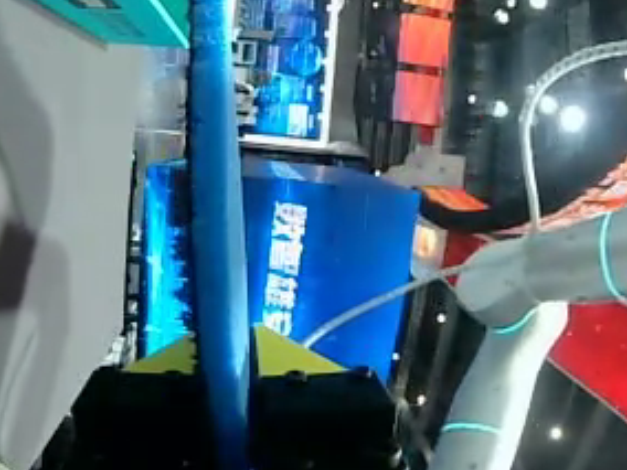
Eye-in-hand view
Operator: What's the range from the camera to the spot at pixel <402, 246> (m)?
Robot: around 2.563m
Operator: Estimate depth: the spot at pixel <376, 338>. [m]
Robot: around 2.573m
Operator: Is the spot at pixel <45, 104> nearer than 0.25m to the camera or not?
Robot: no
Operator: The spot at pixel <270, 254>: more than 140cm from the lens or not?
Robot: yes
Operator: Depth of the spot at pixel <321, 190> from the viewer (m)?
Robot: around 2.542m
